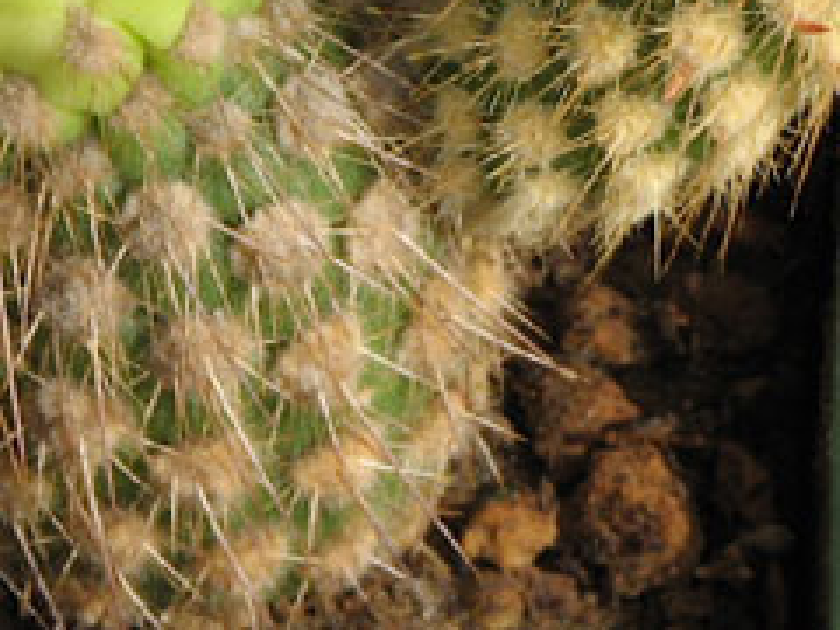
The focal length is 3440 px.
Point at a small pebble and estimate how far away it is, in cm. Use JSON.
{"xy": [638, 519], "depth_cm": 24.6}
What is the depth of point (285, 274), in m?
0.210
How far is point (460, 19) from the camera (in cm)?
22.2
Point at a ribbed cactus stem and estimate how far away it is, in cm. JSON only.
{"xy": [103, 131], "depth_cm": 20.1}
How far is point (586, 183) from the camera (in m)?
0.220
